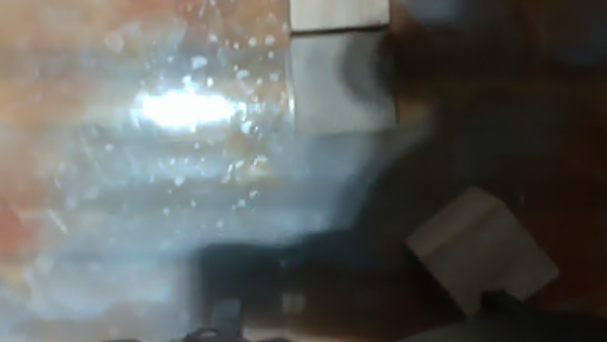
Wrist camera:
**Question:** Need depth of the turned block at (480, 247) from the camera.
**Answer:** Approximately 219 millimeters.

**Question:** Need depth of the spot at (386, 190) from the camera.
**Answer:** Approximately 245 millimeters.

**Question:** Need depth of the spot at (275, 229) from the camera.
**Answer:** Approximately 245 millimeters.

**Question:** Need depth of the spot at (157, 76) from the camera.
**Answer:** Approximately 237 millimeters.

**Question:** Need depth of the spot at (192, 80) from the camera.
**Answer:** Approximately 238 millimeters.

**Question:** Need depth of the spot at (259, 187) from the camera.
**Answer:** Approximately 243 millimeters.

